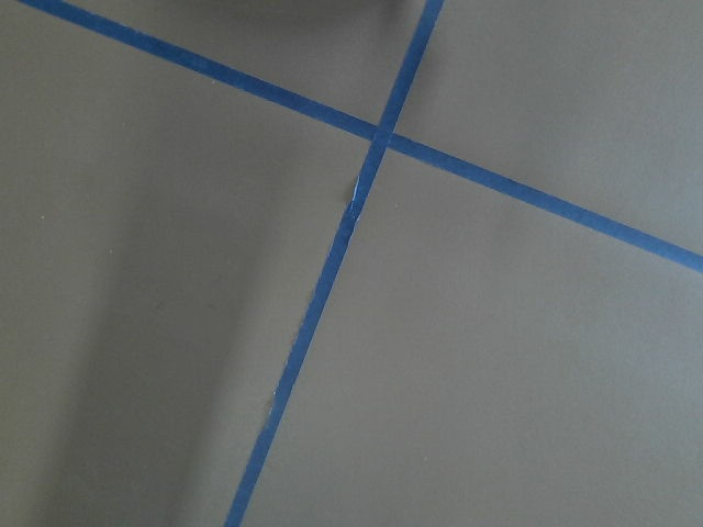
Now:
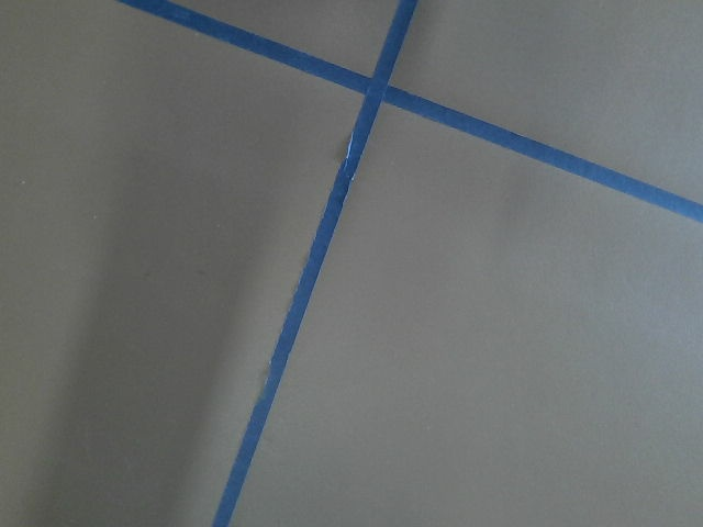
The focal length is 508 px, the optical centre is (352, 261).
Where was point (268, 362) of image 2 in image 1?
[273, 393]
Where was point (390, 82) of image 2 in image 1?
[395, 130]
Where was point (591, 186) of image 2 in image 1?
[584, 230]
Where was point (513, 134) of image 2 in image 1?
[510, 181]
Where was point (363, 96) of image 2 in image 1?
[369, 142]
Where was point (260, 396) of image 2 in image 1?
[264, 426]
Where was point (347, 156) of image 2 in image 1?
[353, 198]
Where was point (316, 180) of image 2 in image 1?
[323, 220]
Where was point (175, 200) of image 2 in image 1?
[188, 236]
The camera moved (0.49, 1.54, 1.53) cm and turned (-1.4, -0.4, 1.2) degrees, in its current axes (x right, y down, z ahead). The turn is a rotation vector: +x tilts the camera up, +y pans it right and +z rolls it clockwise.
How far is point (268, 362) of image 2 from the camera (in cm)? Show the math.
Match in image 1: (273, 393)
Lens distortion: small
Corrected for the turn = (273, 393) rotated by (1.4, 0.4, -1.2) degrees = (280, 381)
Disparity in y = 381 - 362 = 19 px
Pixels from centre = 381 - 261 = 120 px
Depth = (focal length * move down - pixels from centre * move ahead) / disparity = (508 * 1.54 - 120 * 1.53) / 19 = (782.32 - 183.6) / 19 = 598.72 / 19 = 31.5 cm
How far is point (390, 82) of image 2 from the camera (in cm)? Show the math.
Match in image 1: (395, 130)
Lens distortion: small
Corrected for the turn = (395, 130) rotated by (1.4, 0.4, -1.2) degrees = (396, 116)
Disparity in y = 116 - 82 = 34 px
Pixels from centre = 116 - 261 = -145 px
Depth = (focal length * move down - pixels from centre * move ahead) / disparity = (508 * 1.54 - (-145) * 1.53) / 34 = (782.32 - (-221.85)) / 34 = 1004.17 / 34 = 29.5 cm
